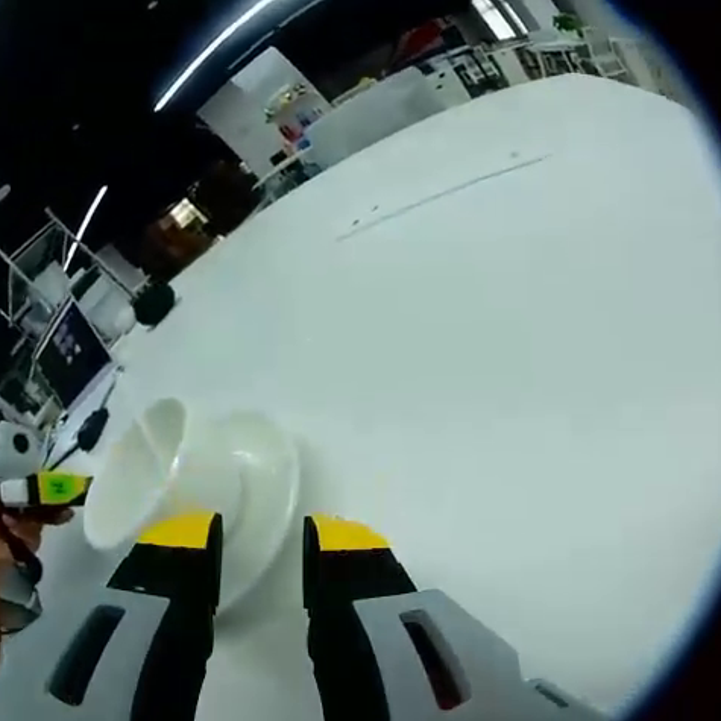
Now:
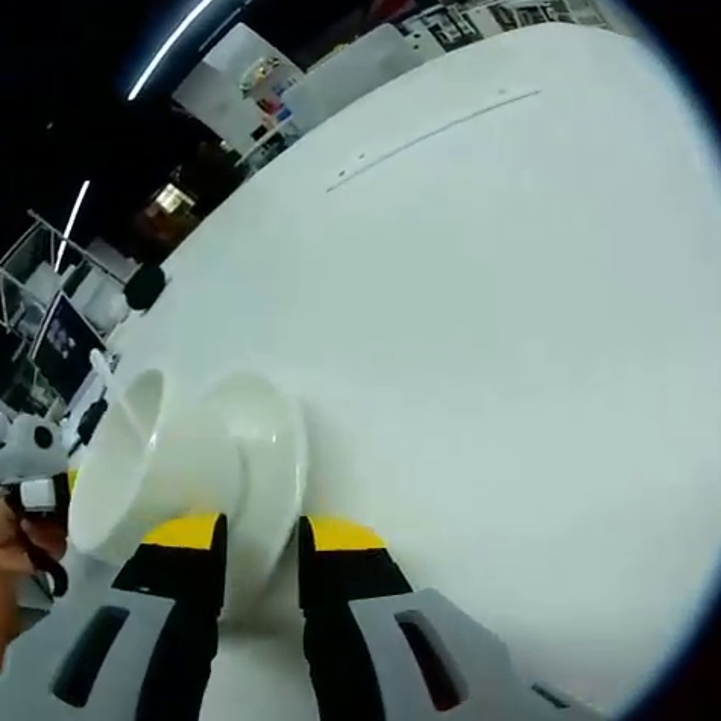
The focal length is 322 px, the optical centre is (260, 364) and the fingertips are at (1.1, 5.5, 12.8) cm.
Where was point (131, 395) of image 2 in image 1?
[152, 416]
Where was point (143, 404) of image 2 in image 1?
[160, 428]
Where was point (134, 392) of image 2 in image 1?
[156, 413]
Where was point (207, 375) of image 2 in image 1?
[210, 402]
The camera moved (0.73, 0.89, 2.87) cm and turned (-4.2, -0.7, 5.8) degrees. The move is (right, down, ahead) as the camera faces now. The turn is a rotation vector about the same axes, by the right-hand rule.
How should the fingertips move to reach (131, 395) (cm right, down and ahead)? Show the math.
Match in image 1: (152, 416)
Lens distortion: small
Corrected for the turn = (152, 416) rotated by (4.2, 0.7, -5.8) degrees = (162, 402)
Disparity in x = 162 - 131 = 31 px
Pixels from centre = 162 - 260 = -98 px
Depth = (focal length * move right - pixels from centre * move ahead) / disparity = (322 * 0.73 - (-98) * 2.87) / 31 = (235.06 - (-281.26)) / 31 = 516.32 / 31 = 16.7 cm
Right of the camera ~ -7.1 cm
Down from the camera ~ 1.7 cm
From the fingertips = (right, down, depth) - fingertips = (-7.1, 1.7, 16.7) - (1.1, 5.5, 12.8) = (-8.2, -3.8, 3.9) cm
Between the fingers? no
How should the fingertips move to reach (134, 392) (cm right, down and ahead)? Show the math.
Match in image 1: (156, 413)
Lens distortion: small
Corrected for the turn = (156, 413) rotated by (4.2, 0.7, -5.8) degrees = (166, 399)
Disparity in x = 166 - 134 = 32 px
Pixels from centre = 166 - 260 = -94 px
Depth = (focal length * move right - pixels from centre * move ahead) / disparity = (322 * 0.73 - (-94) * 2.87) / 32 = (235.06 - (-269.78)) / 32 = 504.84 / 32 = 15.8 cm
Right of the camera ~ -6.6 cm
Down from the camera ~ 1.5 cm
From the fingertips = (right, down, depth) - fingertips = (-6.6, 1.5, 15.8) - (1.1, 5.5, 12.8) = (-7.7, -4.0, 3.0) cm
Between the fingers? no
